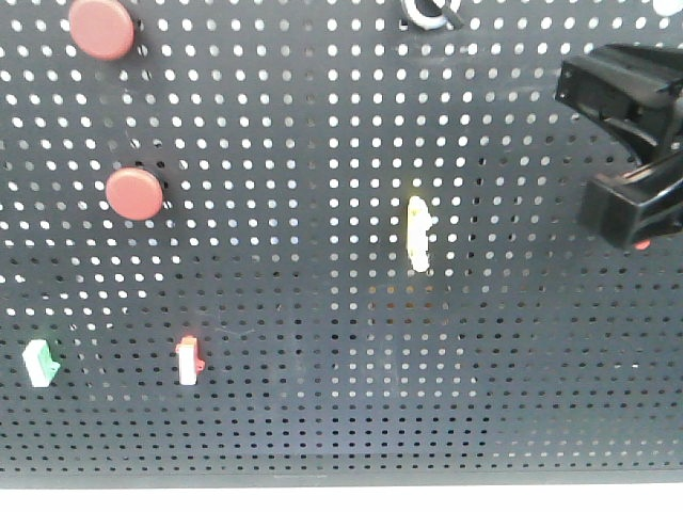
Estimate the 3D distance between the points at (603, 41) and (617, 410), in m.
0.336
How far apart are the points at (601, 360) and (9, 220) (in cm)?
50.9
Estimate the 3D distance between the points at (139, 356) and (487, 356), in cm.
31.0
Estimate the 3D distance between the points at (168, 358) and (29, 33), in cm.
27.2
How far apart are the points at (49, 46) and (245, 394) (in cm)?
31.8
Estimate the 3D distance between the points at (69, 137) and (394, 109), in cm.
23.4
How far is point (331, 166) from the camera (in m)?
0.392
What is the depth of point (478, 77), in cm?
36.7
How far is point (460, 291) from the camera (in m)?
0.439
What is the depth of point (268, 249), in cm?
42.0
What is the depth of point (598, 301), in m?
0.447
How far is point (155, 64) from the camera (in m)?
0.359
